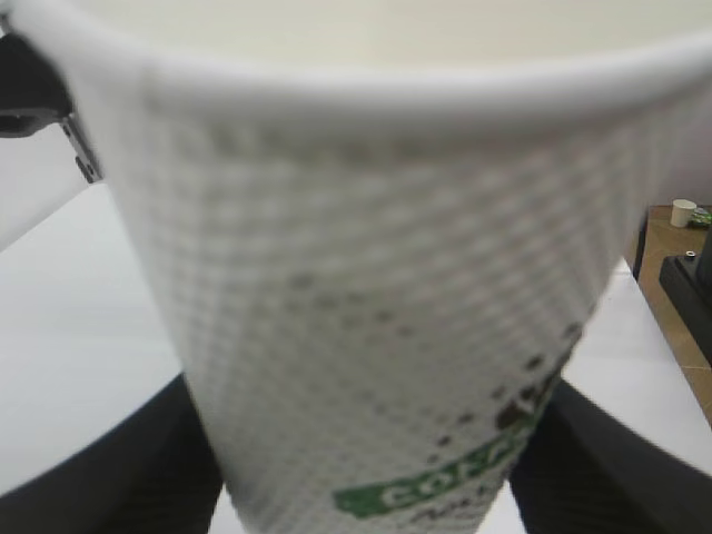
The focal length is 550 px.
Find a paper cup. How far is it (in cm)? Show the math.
Pixel: (683, 208)
Opposite edges: (681, 228), (685, 199)
Span in pixels = √((685 - 681)² + (228 - 199)²) = 29 px
Actual span ≈ 11.1 cm
Depth = focal length × actual span / span in pixels = 550 × 11.1 / 29 = 210.5 cm
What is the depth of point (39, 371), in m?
0.393
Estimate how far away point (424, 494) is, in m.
0.078
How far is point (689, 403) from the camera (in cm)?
35.0
